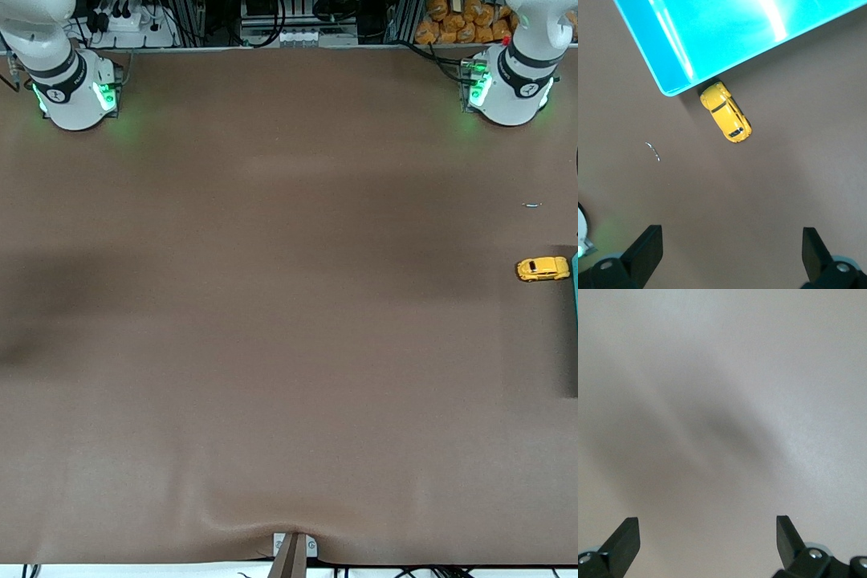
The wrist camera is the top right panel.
The overall length of the car near 726,112 works out to 4.3 inches.
From the image, the width of the car near 726,112 is estimated at 1.8 inches.
The camera is separated from the car near 726,112 by 15.2 inches.
